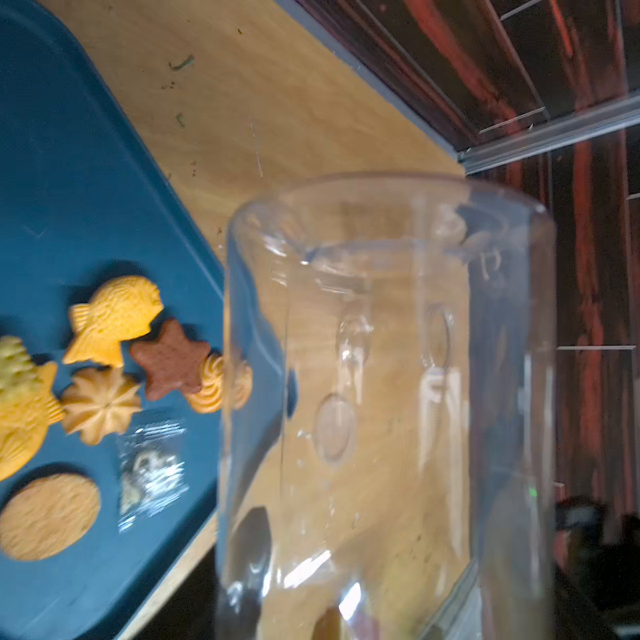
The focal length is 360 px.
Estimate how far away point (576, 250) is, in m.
0.616
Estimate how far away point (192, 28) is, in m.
0.282
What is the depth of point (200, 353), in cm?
25.8
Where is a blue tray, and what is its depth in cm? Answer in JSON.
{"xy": [10, 198], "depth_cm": 19.5}
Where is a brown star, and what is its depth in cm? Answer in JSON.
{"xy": [170, 358], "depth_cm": 23.9}
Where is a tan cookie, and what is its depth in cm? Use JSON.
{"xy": [49, 514], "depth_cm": 19.7}
